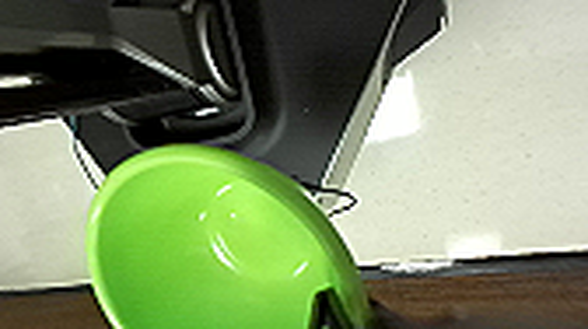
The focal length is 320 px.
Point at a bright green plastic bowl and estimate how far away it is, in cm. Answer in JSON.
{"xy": [218, 253], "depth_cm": 17.8}
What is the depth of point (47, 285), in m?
1.437
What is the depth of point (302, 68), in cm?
39.2
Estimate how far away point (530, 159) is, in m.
0.648
